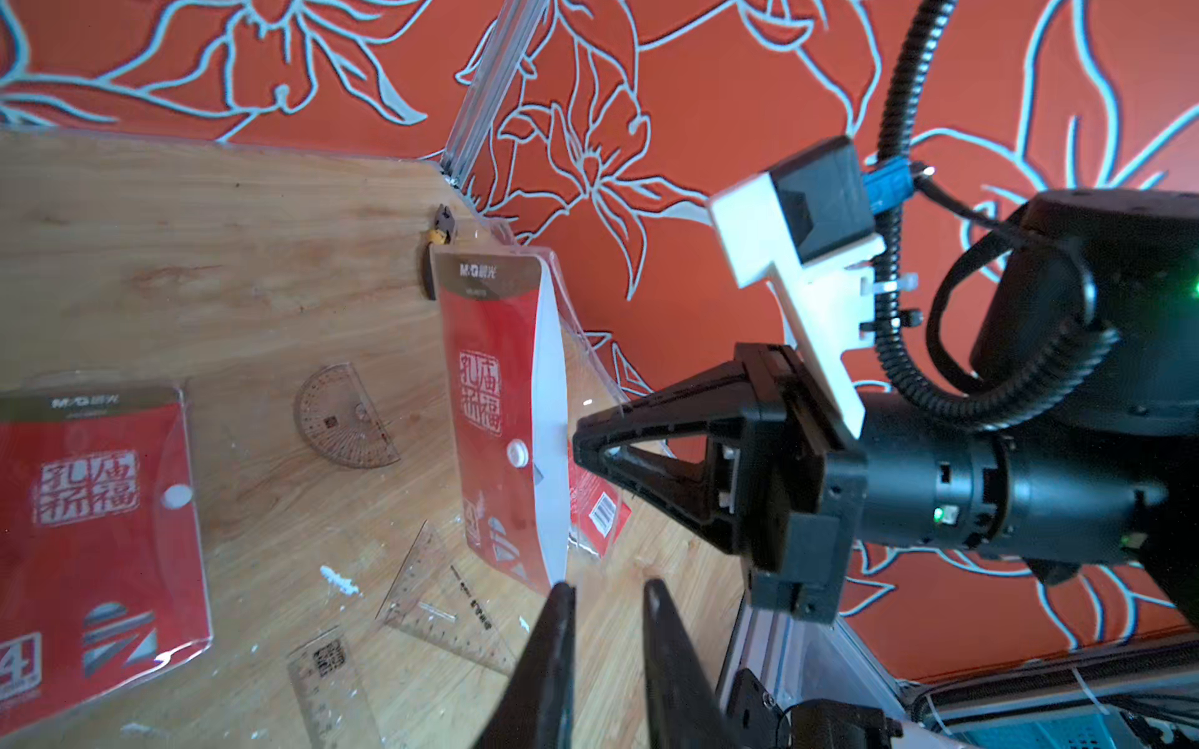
Measured end to end, the ruler set pouch is approximately 14.9 cm.
The distance of the protractor seen at column 345, row 420 from the ruler set pouch seen at column 499, row 413 is about 23.8 cm.
Comparing how far the ruler set pouch and the counter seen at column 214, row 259 are from the camera, the nearer is the ruler set pouch.
distance from the counter to the set square seen at column 447, row 610 is roughly 33.5 cm
From one end to the other, the protractor is roughly 8.8 cm.
In this image, the depth of the set square is roughly 31.2 cm.
